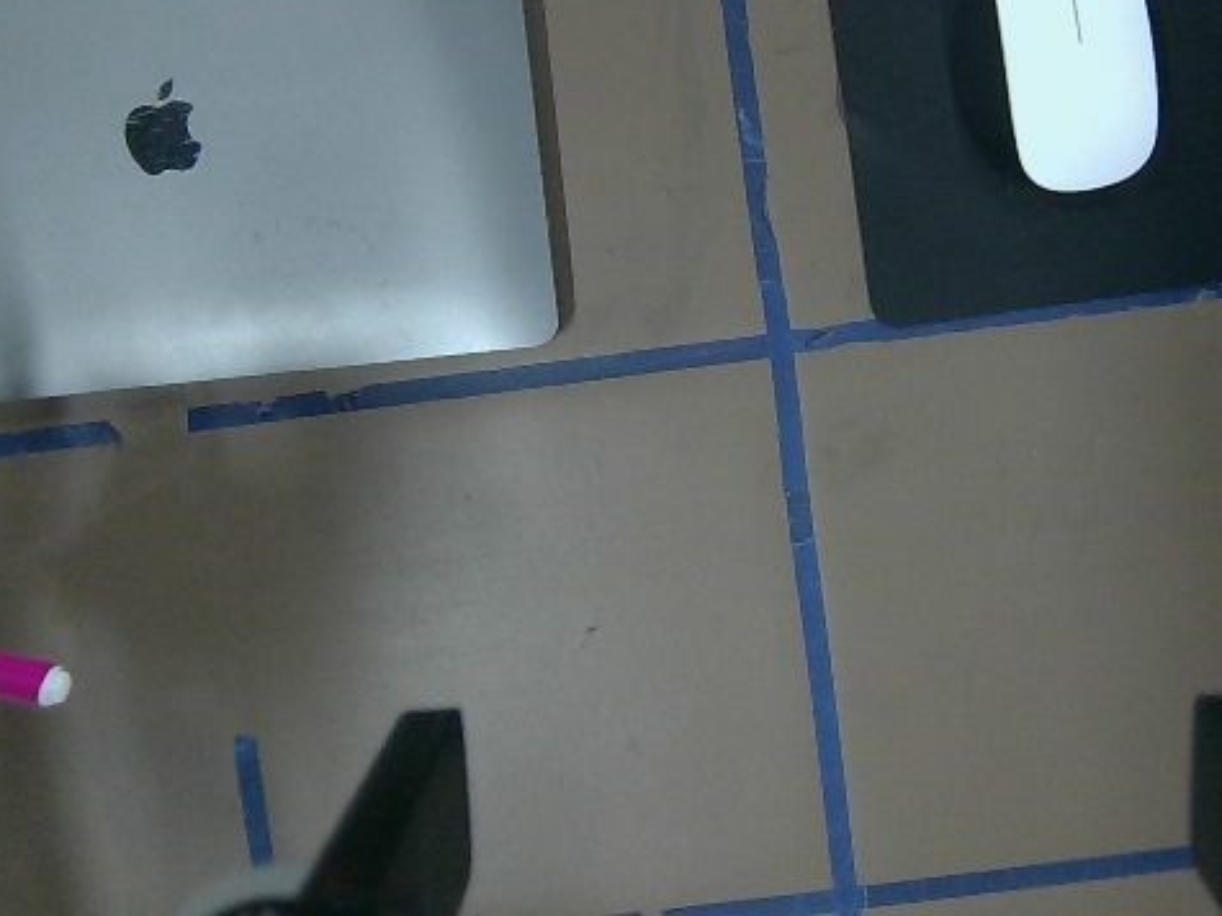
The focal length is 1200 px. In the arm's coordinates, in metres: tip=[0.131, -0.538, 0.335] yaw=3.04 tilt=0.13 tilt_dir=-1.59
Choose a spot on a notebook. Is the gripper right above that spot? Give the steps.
Notebook: at (222, 129)
Where the gripper would land: (774, 447)
Offset right in the image ≈ -0.225 m
Offset up in the image ≈ 0.137 m
Image right, in the arm's axes = (cos(yaw), sin(yaw)) = (cos(3.04), sin(3.04)) = (-0.995, 0.101)
Image up, in the arm's axes = (-sin(yaw), cos(yaw)) = (-0.101, -0.995)
Move = offset right * image right + offset up * image up = -0.225 * (-0.995, 0.101) + 0.137 * (-0.101, -0.995) = (0.210, -0.159) m
New position = tip + move = (0.131, -0.538) + (0.210, -0.159) = (0.341, -0.697) m
Length of the move = sqrt(0.210^2 + (-0.159)^2) = 0.263 m
Lined up (within 0.02 m)? 0.263 >= 0.02, so no
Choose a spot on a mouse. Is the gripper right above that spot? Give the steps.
Mouse: at (1074, 16)
Where the gripper would land: (774, 447)
Offset right in the image ≈ 0.120 m
Offset up in the image ≈ 0.170 m
Image right, in the arm's axes = (cos(yaw), sin(yaw)) = (cos(3.04), sin(3.04)) = (-0.995, 0.101)
Image up, in the arm's axes = (-sin(yaw), cos(yaw)) = (-0.101, -0.995)
Move = offset right * image right + offset up * image up = 0.120 * (-0.995, 0.101) + 0.170 * (-0.101, -0.995) = (-0.137, -0.157) m
New position = tip + move = (0.131, -0.538) + (-0.137, -0.157) = (-0.006, -0.695) m
Length of the move = sqrt((-0.137)^2 + (-0.157)^2) = 0.208 m
Lined up (within 0.02 m)? 0.208 >= 0.02, so no
